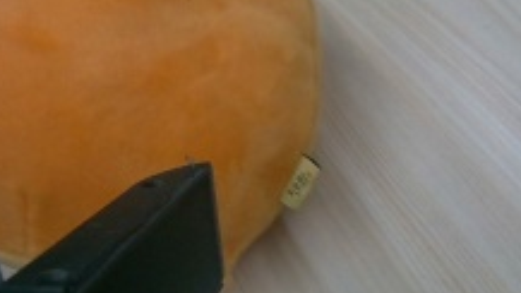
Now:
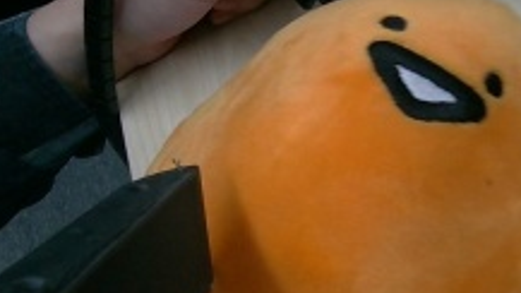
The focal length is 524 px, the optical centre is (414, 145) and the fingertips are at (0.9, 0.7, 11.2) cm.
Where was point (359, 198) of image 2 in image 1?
out of view
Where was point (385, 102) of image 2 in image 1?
out of view
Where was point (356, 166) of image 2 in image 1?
out of view
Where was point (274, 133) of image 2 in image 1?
out of view
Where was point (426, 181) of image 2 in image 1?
out of view
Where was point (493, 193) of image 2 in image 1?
[192, 4]
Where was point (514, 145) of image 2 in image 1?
out of view
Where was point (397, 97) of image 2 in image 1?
out of view
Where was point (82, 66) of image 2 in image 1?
out of view
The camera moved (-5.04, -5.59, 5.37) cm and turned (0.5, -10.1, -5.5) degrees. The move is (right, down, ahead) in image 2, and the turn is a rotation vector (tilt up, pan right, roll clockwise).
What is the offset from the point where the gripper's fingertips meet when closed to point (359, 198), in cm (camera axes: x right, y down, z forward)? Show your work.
Match in image 1: out of view, so can't triangulate
Estimated depth ~ 9.8 cm
Right of the camera = (x - centre x) * depth / focal length = (359 - 414) * 9.8 / 524 = -1.0 cm
Down from the camera = (y - centre y) * depth / focal length = (198 - 145) * 9.8 / 524 = 1.0 cm
Offset = (right, down, depth) - fingertips = (-1.0, 1.0, 9.8) - (0.9, 0.7, 11.2) = (-1.9, 0.3, -1.4) cm
Would the fingertips close on that exact spot? yes
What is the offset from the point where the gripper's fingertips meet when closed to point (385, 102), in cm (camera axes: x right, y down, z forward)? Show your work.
Match in image 1: out of view, so can't triangulate
Estimated depth ~ 10.3 cm
Right of the camera = (x - centre x) * depth / focal length = (385 - 414) * 10.3 / 524 = -0.6 cm
Down from the camera = (y - centre y) * depth / focal length = (102 - 145) * 10.3 / 524 = -0.8 cm
Offset = (right, down, depth) - fingertips = (-0.6, -0.8, 10.3) - (0.9, 0.7, 11.2) = (-1.5, -1.5, -0.9) cm
Would the fingertips close on that exact spot? maybe
